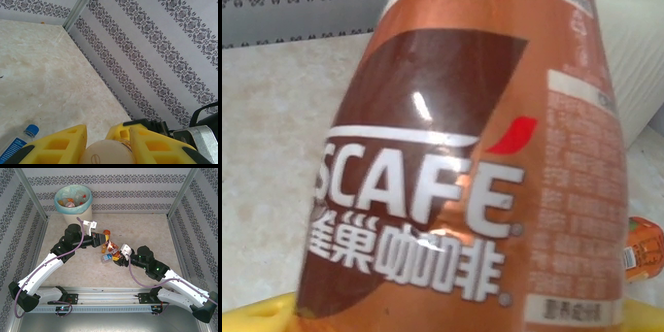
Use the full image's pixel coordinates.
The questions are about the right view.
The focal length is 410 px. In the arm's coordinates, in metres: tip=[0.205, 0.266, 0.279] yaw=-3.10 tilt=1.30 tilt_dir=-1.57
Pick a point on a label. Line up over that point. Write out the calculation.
Label: at (449, 214)
Where the gripper would land: (430, 309)
Gap right in the image ≈ -0.003 m
Gap up in the image ≈ -0.009 m (as if seen from straight overhead; perspective puts the point's pixel above the landing spot)
Image right, in the arm's axes = (cos(yaw), sin(yaw)) = (cos(-3.10), sin(-3.10)) = (-0.999, -0.042)
Image up, in the arm's axes = (-sin(yaw), cos(yaw)) = (0.042, -0.999)
Move = gap right × image right + gap up × image up = -0.003 × (-0.999, -0.042) + (-0.009) × (0.042, -0.999) = (0.003, 0.009) m
New position = tip + move = (0.205, 0.266) + (0.003, 0.009) = (0.208, 0.275) m
Distance to move = √(0.003² + 0.009²) = 0.009 m
Lined up before the move (within 0.02 m)? 0.009 < 0.02, so yes
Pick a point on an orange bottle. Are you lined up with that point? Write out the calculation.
Orange bottle: at (645, 251)
Where the gripper would land: (430, 309)
Gap right in the image ≈ 0.241 m
Gap up in the image ≈ 0.183 m
Image right, in the arm's axes = (cos(yaw), sin(yaw)) = (cos(-3.10), sin(-3.10)) = (-0.999, -0.042)
Image up, in the arm's axes = (-sin(yaw), cos(yaw)) = (0.042, -0.999)
Move = gap right × image right + gap up × image up = 0.241 × (-0.999, -0.042) + 0.183 × (0.042, -0.999) = (-0.233, -0.193) m
New position = tip + move = (0.205, 0.266) + (-0.233, -0.193) = (-0.028, 0.073) m
Distance to move = √((-0.233)² + (-0.193)²) = 0.303 m
Lined up (within 0.02 m)? 0.303 ≥ 0.02, so no
